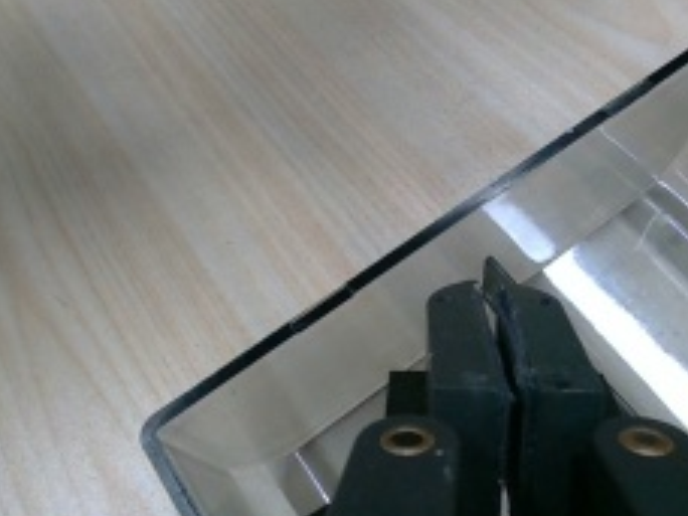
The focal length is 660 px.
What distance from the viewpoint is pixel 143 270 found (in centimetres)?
16.0

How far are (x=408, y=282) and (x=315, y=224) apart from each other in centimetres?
5.7

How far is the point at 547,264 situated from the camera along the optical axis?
14.2 centimetres

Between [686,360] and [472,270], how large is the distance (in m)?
0.055

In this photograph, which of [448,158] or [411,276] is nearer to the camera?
[411,276]

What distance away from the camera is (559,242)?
139mm

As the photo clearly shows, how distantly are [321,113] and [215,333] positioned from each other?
6.3 cm

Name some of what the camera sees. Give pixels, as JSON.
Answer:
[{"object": "clear plastic box", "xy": [396, 276]}]

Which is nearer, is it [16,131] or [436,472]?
[436,472]

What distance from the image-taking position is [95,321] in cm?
15.6

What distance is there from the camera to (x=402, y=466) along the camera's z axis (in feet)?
0.212

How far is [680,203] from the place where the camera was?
0.143m

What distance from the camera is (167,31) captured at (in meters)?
0.196

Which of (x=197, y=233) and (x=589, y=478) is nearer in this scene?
(x=589, y=478)

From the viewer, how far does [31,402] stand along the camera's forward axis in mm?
149

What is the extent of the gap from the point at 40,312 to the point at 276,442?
0.220 ft

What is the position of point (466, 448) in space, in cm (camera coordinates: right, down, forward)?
(1.4, 2.2, 7.4)

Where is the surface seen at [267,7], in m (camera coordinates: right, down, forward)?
(-0.021, -0.071, 0.195)
